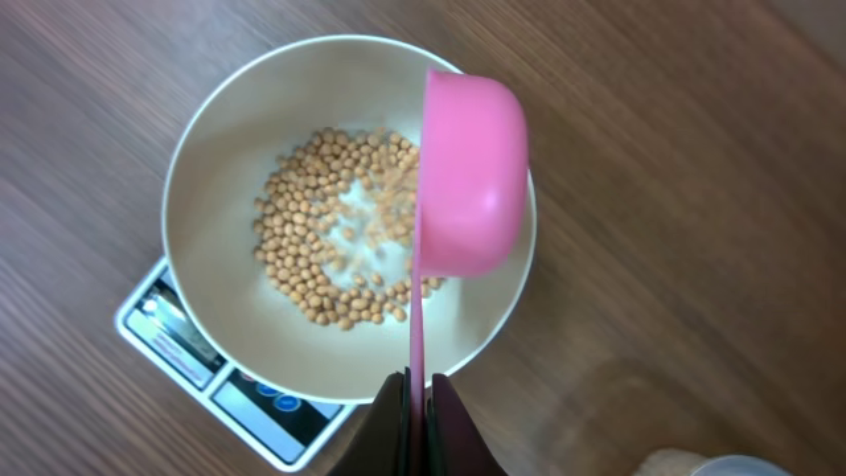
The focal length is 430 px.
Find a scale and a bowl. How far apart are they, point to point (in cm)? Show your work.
Scale: at (286, 425), depth ≈ 26.6 cm
Bowl: at (341, 81), depth ≈ 22.4 cm
Offset across the image ≈ 20.3 cm
Depth offset = 26.6 - 22.4 = 4.2 cm
Total distance = √(offset across the image² + depth offset²) = √(20.3² + 4.2²) = 20.7 cm
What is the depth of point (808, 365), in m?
0.311
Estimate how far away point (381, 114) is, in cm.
24.5
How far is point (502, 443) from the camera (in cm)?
29.2
